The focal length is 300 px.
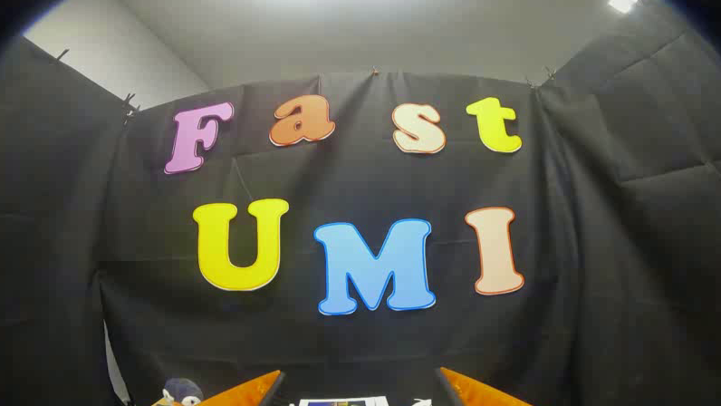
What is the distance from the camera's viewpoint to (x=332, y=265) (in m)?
0.80

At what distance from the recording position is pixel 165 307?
2.517 feet

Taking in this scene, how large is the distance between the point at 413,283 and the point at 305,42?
1799 millimetres

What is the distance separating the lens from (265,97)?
97.3cm

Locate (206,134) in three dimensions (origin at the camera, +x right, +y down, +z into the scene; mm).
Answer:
(-534, -302, 936)

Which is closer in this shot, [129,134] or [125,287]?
[125,287]

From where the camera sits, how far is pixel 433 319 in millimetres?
753

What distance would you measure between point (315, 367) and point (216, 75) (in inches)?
85.21

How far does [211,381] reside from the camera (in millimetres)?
697

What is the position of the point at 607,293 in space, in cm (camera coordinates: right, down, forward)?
(70.9, 24.7, 59.4)

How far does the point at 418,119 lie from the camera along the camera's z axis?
3.049 ft

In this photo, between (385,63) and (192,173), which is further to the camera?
(385,63)

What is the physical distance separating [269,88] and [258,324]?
917mm

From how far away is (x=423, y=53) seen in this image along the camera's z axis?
1.70 metres

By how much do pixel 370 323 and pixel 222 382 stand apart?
21.31 inches

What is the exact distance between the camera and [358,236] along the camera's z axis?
0.82 meters

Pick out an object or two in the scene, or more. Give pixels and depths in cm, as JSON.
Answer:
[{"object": "small penguin-like toy", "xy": [178, 396], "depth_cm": 42.4}]

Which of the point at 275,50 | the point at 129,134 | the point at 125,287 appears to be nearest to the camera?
the point at 125,287
